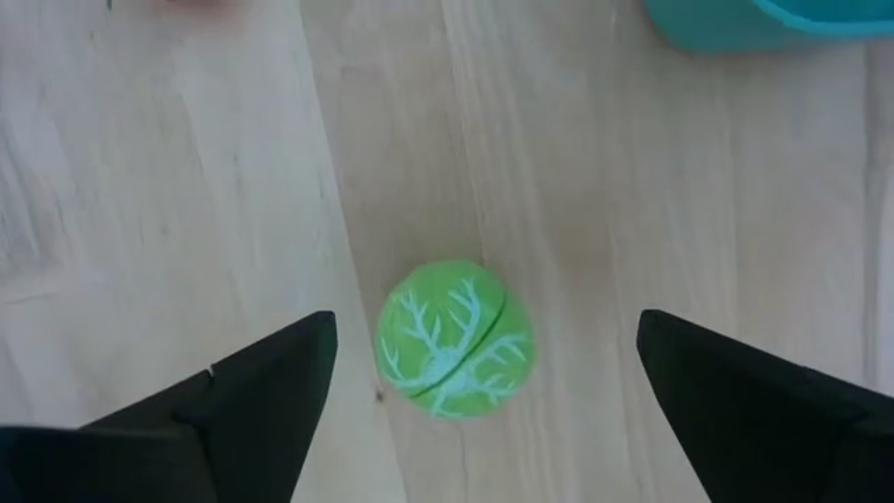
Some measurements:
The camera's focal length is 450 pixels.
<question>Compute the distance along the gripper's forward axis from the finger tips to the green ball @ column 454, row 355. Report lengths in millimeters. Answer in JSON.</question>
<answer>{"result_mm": 16}</answer>
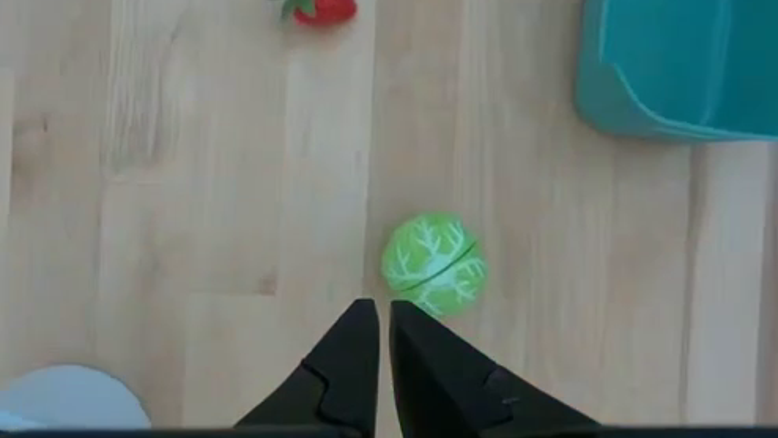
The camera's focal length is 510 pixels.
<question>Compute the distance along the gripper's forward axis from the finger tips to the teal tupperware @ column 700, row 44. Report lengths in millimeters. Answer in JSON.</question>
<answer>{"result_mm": 211}</answer>
